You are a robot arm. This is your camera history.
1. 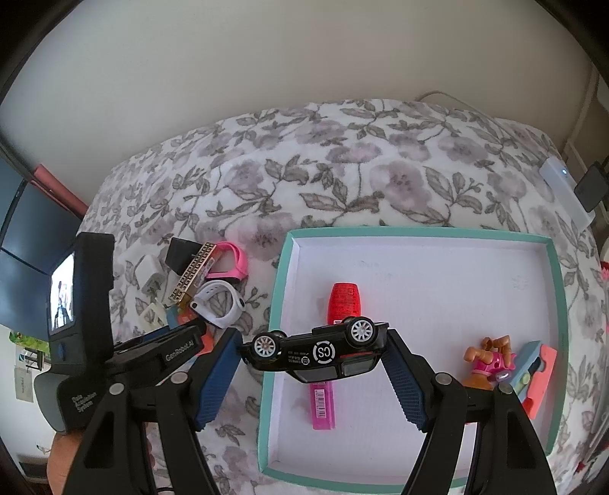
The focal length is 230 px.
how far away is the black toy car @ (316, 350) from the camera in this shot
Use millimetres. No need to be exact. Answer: 97
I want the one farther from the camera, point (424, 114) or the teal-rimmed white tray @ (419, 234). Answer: point (424, 114)
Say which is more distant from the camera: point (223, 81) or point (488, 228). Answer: point (223, 81)
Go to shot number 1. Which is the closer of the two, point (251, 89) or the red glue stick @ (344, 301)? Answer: red glue stick @ (344, 301)
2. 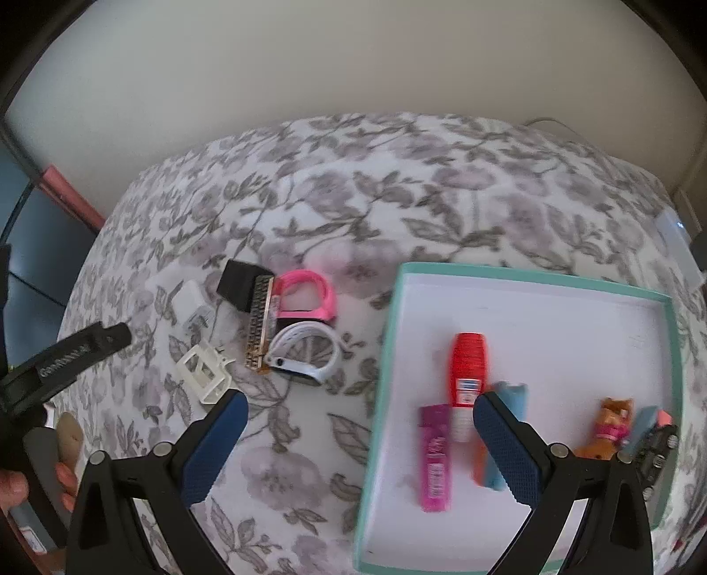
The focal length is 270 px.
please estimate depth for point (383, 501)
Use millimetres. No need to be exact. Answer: 162
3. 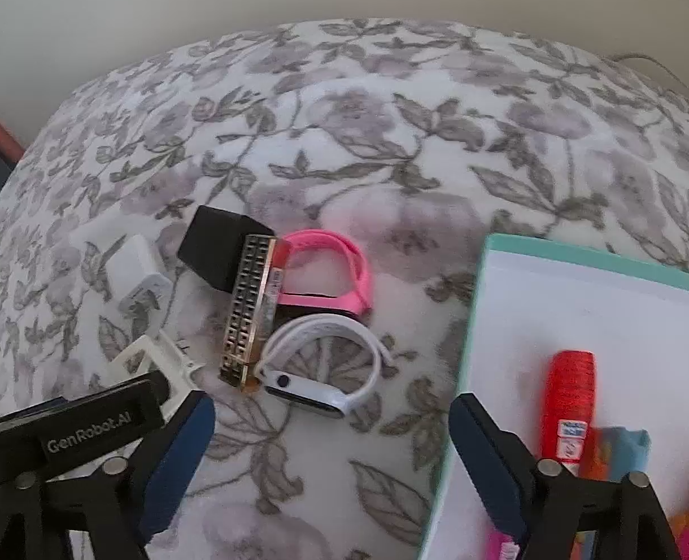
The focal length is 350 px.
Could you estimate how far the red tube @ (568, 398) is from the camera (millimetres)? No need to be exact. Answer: 124
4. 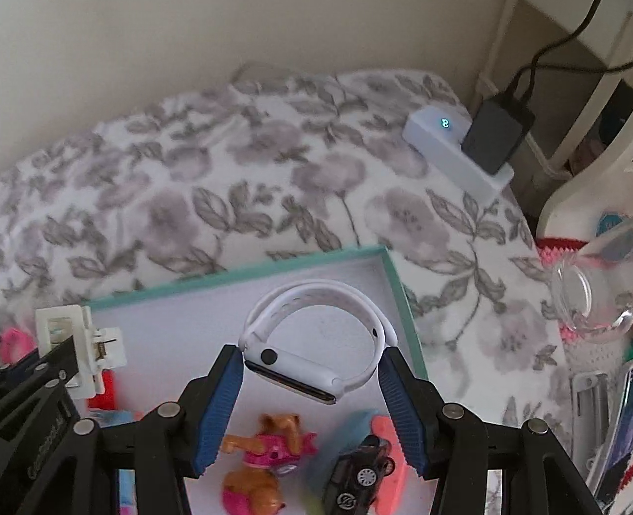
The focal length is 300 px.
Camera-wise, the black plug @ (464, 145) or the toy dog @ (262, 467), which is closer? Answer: toy dog
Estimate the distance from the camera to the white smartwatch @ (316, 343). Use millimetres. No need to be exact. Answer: 202
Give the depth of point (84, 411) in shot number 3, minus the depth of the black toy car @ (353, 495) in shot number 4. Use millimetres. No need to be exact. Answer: -31
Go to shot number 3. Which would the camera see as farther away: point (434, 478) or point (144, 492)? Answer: point (434, 478)
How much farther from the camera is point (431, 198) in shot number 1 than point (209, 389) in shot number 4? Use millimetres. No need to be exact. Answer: 146
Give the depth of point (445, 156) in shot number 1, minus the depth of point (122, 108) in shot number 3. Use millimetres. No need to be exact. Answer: -121
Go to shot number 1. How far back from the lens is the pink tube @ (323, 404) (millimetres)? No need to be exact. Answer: 171
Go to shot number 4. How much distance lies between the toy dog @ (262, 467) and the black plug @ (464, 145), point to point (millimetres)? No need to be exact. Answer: 292
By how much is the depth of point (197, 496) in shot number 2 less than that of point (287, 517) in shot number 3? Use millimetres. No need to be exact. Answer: 87
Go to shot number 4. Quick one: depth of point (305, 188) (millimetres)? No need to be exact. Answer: 259
